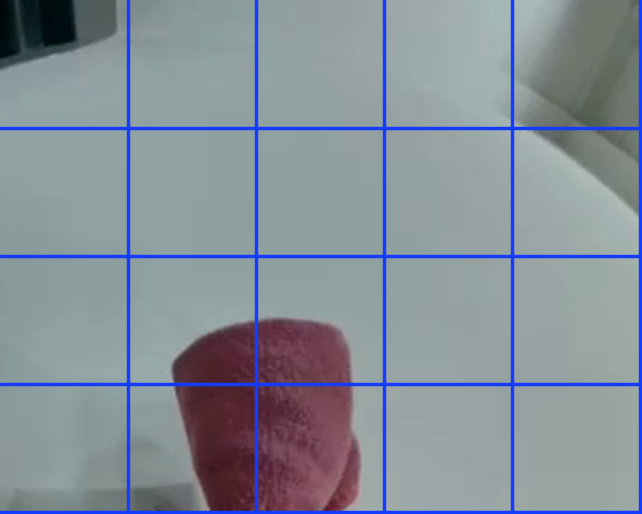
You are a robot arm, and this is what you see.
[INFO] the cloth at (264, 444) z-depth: 0.081 m
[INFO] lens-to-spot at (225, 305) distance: 0.186 m
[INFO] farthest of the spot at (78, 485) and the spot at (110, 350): the spot at (110, 350)
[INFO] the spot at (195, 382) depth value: 0.092 m
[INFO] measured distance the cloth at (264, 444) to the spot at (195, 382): 0.030 m
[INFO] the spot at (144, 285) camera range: 0.181 m
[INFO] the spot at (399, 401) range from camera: 0.167 m
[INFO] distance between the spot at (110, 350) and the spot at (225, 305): 0.072 m
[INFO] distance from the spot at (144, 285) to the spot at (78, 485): 0.122 m
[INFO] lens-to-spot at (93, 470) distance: 0.091 m
